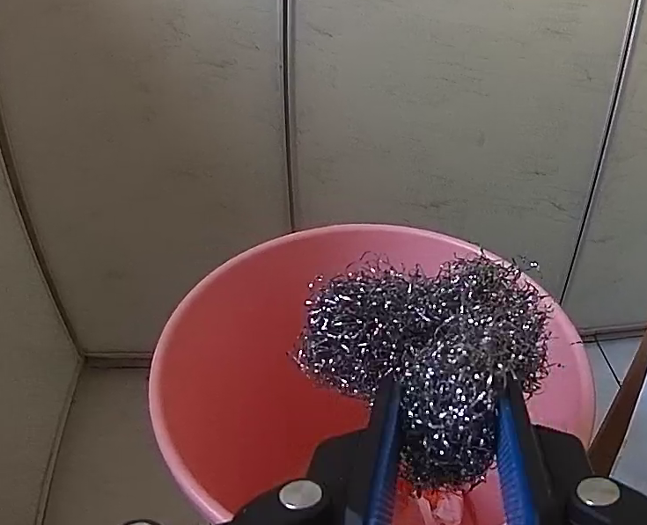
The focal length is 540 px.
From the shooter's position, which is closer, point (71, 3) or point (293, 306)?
point (293, 306)

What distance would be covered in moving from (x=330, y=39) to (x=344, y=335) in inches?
19.04

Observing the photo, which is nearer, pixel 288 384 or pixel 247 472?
pixel 247 472

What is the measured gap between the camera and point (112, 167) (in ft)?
2.09

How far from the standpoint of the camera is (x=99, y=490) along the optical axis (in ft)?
2.27

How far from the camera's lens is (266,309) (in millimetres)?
347

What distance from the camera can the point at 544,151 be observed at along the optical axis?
24.54 inches

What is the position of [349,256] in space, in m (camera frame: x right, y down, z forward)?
(0.017, -0.004, 0.354)

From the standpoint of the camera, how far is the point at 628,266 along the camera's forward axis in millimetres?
738

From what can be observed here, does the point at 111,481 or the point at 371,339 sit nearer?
the point at 371,339

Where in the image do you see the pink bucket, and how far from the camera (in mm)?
(242, 364), 338 mm

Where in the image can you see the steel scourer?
(427,355)

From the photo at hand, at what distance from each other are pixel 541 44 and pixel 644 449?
0.48 meters

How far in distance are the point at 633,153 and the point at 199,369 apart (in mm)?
608

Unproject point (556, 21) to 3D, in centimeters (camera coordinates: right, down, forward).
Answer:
(24.7, -27.2, 52.0)

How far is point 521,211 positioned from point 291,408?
439 millimetres

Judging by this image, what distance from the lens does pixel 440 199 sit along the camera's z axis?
2.192 feet

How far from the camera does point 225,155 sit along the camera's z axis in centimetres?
63.0

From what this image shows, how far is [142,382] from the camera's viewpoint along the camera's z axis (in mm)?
844
